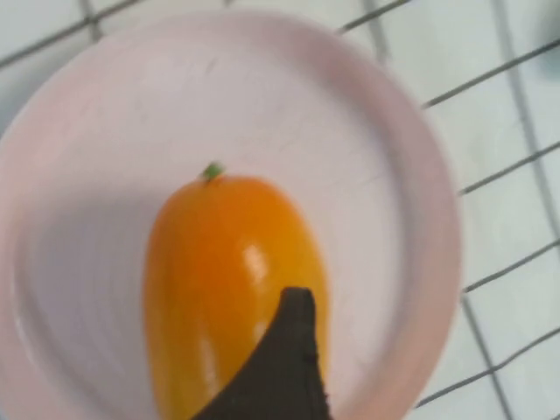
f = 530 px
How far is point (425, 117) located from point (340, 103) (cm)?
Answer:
Approx. 3.3 cm.
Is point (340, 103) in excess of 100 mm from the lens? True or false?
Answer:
True.
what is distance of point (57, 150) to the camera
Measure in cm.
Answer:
Approx. 20.2 cm.
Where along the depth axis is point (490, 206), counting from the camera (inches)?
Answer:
Approx. 8.8 in.
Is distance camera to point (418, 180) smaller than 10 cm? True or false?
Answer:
False.
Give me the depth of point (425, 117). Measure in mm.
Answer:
Approx. 205 mm.
